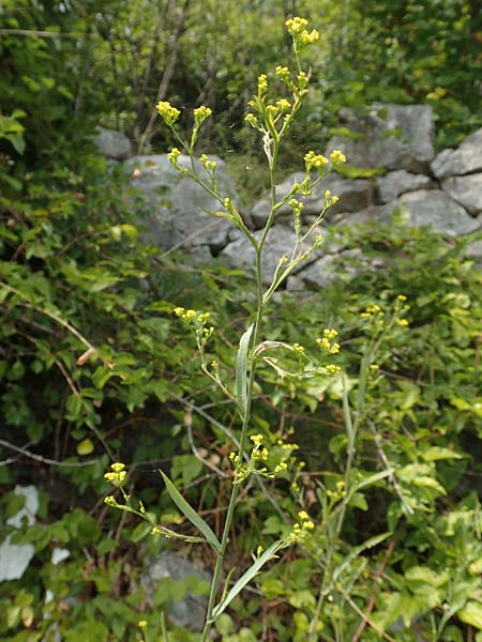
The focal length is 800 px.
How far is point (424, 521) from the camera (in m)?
0.722
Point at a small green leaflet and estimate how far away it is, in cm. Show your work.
Pixel: (242, 371)
Opposite edges: (241, 418), (252, 323)
Size in pixels = √((252 − 241)² + (418 − 323)²) = 96 px
Actual size ≈ 5.9 cm
Depth = focal length × actual size / size in pixels = 800 × 5.9 / 96 = 49.2 cm
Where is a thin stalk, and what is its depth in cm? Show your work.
Pixel: (249, 393)
Opposite edges: (201, 641), (274, 140)
Size in pixels = √((274 − 201)² + (641 − 140)²) = 506 px
Actual size ≈ 31.5 cm
Depth = focal length × actual size / size in pixels = 800 × 31.5 / 506 = 49.8 cm
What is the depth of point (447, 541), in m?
0.721
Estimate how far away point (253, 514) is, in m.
0.735
